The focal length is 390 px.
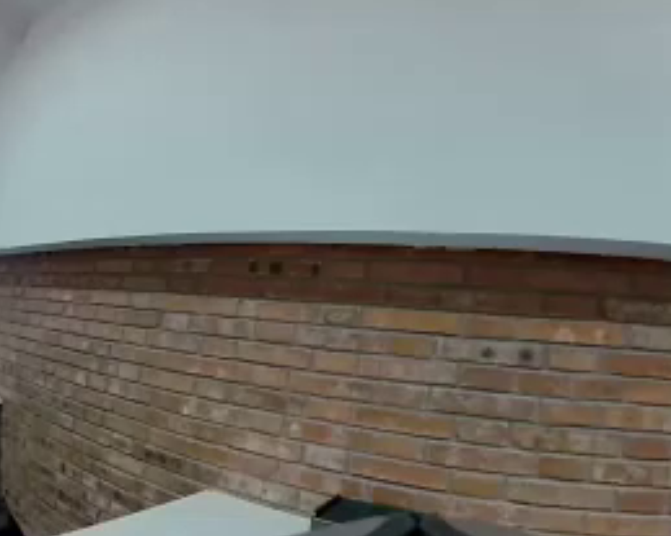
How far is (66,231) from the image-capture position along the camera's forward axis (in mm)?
1376

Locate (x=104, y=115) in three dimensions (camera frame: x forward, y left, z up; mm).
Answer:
(1457, 907, 606)

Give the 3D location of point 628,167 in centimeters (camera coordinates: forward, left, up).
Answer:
(64.2, -56.8, 22.2)

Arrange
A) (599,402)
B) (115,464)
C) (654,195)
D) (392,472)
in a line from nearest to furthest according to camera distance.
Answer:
(654,195)
(599,402)
(392,472)
(115,464)

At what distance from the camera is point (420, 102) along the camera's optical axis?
0.872 m

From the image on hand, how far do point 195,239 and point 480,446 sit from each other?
91.8cm

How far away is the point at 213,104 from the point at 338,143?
484 millimetres

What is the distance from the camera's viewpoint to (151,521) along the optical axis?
75.7 cm

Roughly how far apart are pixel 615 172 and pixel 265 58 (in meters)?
0.993

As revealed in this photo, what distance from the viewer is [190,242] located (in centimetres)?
115.1

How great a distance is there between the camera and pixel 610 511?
1.942 ft

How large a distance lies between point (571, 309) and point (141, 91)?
1.564 m

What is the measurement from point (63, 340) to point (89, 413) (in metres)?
0.349

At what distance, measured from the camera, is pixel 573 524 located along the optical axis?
0.616 m

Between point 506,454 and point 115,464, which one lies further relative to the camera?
point 115,464

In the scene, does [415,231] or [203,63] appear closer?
[415,231]

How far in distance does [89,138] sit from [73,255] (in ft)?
1.542

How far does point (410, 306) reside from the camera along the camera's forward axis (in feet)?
2.961

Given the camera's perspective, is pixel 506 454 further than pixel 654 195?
Yes

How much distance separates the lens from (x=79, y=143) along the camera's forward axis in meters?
1.495

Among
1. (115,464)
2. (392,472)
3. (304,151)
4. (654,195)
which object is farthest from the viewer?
(115,464)

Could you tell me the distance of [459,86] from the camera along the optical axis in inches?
33.18

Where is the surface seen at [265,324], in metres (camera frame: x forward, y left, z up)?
(1.057, 0.190, -0.151)
